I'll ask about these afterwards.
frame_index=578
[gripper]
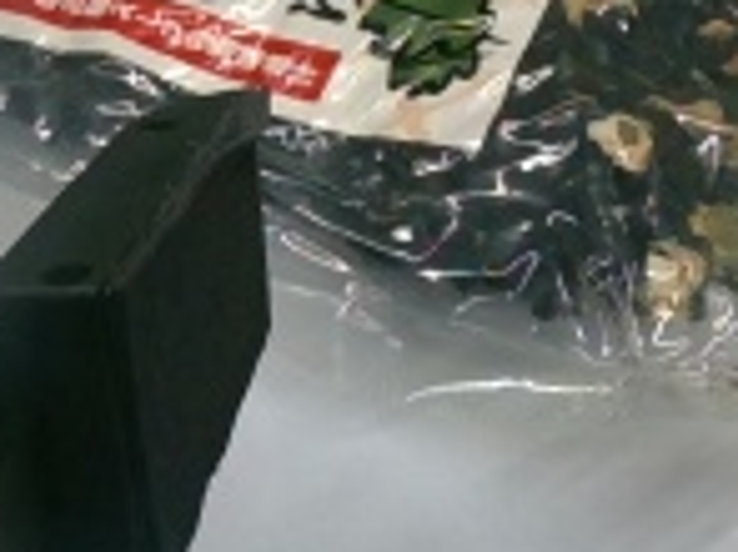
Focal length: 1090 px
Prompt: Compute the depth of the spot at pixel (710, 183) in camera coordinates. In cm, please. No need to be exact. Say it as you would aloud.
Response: Twenty centimetres.

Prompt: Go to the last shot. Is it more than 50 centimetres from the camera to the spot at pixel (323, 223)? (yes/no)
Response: No.

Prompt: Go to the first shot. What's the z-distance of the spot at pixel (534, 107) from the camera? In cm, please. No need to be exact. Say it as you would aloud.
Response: Twenty centimetres.

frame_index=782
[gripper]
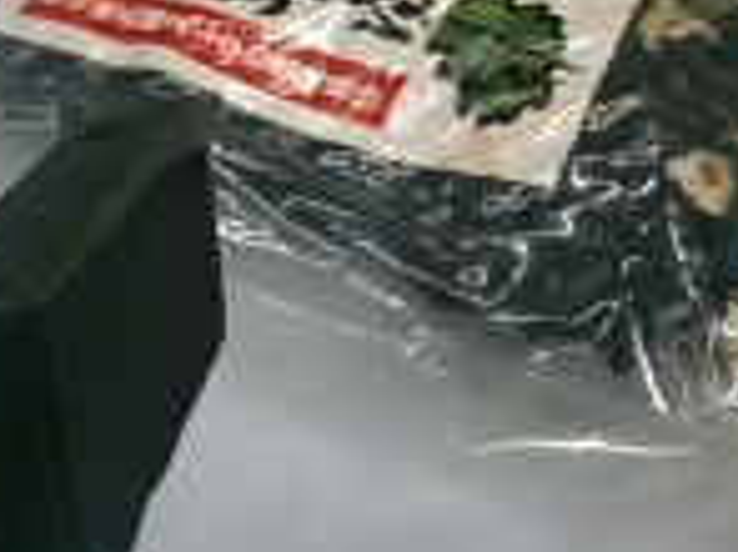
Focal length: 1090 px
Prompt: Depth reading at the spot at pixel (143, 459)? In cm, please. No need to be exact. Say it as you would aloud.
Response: Nine centimetres.

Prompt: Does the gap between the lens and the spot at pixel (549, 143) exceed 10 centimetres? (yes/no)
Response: Yes.

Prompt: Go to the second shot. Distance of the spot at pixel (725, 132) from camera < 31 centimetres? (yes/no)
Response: Yes.

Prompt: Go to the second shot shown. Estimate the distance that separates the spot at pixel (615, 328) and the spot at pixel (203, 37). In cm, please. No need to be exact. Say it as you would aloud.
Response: Ten centimetres.

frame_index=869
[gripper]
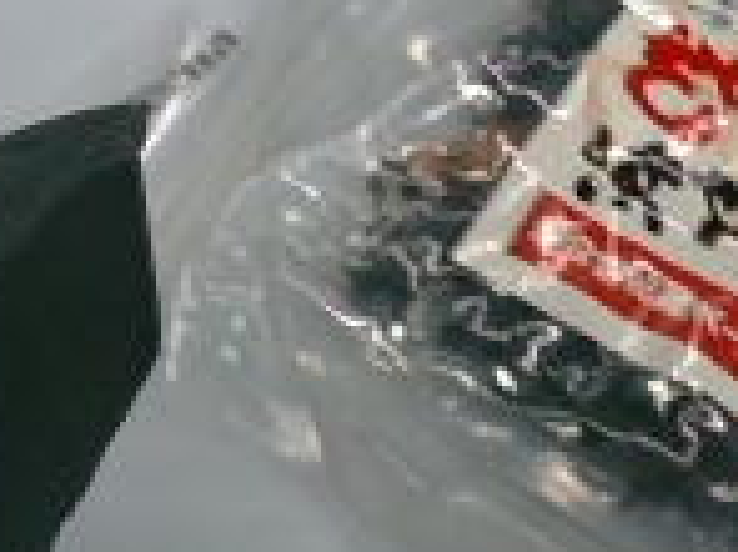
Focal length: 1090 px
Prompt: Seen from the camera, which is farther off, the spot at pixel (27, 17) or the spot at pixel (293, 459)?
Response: The spot at pixel (27, 17).

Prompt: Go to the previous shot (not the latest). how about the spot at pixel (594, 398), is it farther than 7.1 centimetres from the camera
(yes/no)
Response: Yes.

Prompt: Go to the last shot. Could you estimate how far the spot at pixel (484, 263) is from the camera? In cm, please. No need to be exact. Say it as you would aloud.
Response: Seventeen centimetres.

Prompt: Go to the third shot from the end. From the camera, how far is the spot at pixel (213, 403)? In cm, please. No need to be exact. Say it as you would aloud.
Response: Nine centimetres.

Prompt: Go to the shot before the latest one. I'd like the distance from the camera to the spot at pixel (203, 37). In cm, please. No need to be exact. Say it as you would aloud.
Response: Twenty-one centimetres.

